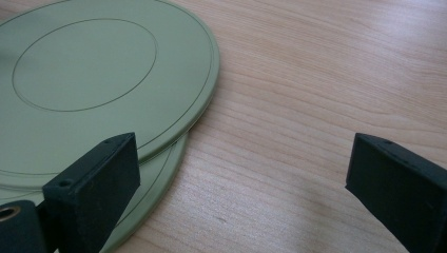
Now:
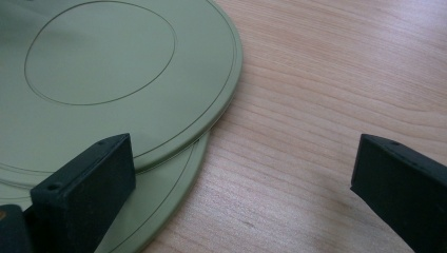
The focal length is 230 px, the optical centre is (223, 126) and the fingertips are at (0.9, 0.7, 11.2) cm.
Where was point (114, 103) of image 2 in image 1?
[97, 108]
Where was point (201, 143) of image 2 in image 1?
[179, 145]
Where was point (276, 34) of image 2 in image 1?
[254, 42]
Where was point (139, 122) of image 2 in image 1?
[123, 126]
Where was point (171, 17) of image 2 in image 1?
[153, 27]
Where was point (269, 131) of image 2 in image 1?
[244, 133]
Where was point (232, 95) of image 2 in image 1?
[210, 97]
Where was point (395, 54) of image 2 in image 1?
[364, 61]
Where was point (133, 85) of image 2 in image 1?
[115, 92]
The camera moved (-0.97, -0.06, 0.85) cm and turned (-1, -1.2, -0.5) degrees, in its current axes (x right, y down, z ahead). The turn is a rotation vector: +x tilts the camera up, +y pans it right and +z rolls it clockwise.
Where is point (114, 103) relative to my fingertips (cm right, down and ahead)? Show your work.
In image 1: (97, 108)
Lens distortion: small
With the camera's turn undone = (97, 108) rotated by (1, 1.2, 0.5) degrees = (103, 103)
Disparity in x = 103 - 114 = -11 px
Pixels from centre = 103 - 223 = -120 px
Depth = (focal length * move right - pixels from centre * move ahead) / disparity = (230 * (-0.97) - (-120) * 0.85) / (-11) = (-223.1 - (-102)) / (-11) = -121.1 / (-11) = 11.0 cm
Right of the camera = (x - centre x) * depth / focal length = (114 - 223) * 11.0 / 230 = -5.2 cm
Down from the camera = (y - centre y) * depth / focal length = (103 - 126) * 11.0 / 230 = -1.1 cm
Offset = (right, down, depth) - fingertips = (-5.2, -1.1, 11.0) - (0.9, 0.7, 11.2) = (-6.1, -1.8, -0.2) cm
Between the fingers? no
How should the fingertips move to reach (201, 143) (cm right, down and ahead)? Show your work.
In image 1: (179, 145)
Lens distortion: small
With the camera's turn undone = (179, 145) rotated by (1, 1.2, 0.5) degrees = (184, 141)
Disparity in x = 184 - 201 = -17 px
Pixels from centre = 184 - 223 = -39 px
Depth = (focal length * move right - pixels from centre * move ahead) / disparity = (230 * (-0.97) - (-39) * 0.85) / (-17) = (-223.1 - (-33.15)) / (-17) = -189.95 / (-17) = 11.2 cm
Right of the camera = (x - centre x) * depth / focal length = (201 - 223) * 11.2 / 230 = -1.1 cm
Down from the camera = (y - centre y) * depth / focal length = (143 - 126) * 11.2 / 230 = 0.8 cm
Offset = (right, down, depth) - fingertips = (-1.1, 0.8, 11.2) - (0.9, 0.7, 11.2) = (-2.0, 0.1, 0.0) cm
Between the fingers? yes
